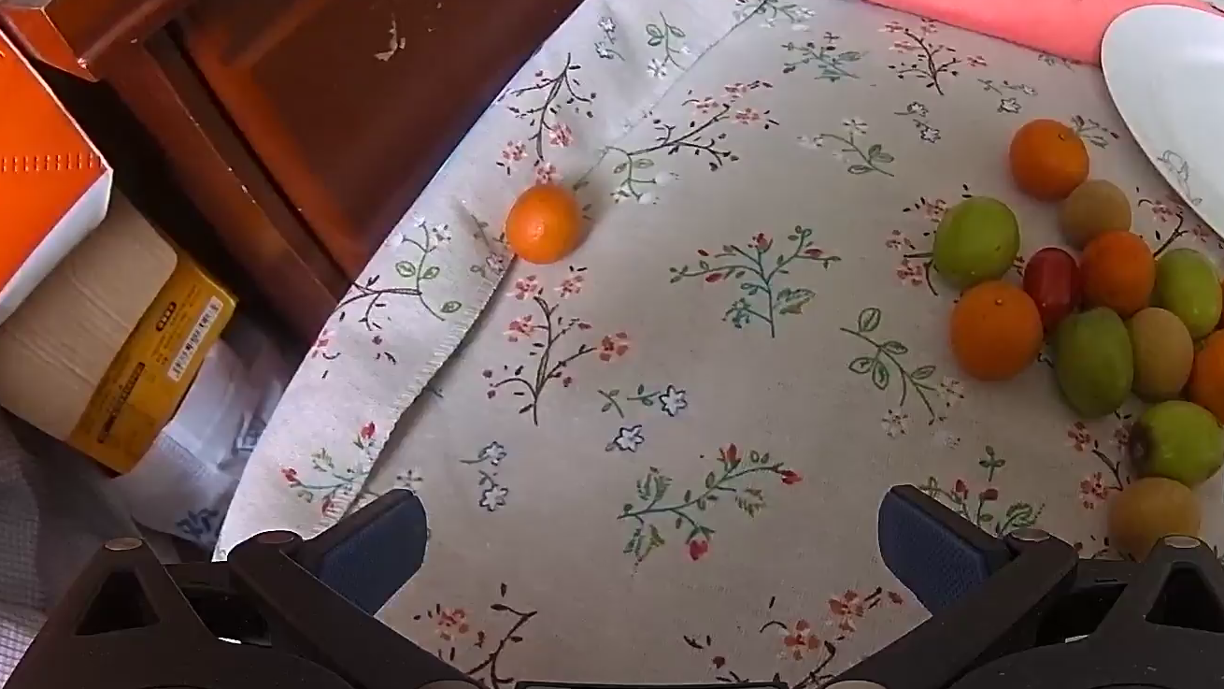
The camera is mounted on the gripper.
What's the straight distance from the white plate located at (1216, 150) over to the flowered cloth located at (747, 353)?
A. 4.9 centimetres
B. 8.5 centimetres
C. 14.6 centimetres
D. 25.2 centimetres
D.
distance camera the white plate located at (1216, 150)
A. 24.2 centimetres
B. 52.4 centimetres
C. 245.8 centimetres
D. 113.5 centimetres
A.
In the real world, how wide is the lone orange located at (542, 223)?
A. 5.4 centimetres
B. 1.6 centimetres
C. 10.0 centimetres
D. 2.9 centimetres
D.
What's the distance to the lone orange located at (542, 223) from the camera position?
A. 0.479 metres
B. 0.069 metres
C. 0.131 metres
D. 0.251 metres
D.
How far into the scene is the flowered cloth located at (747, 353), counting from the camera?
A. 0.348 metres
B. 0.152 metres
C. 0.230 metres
C.
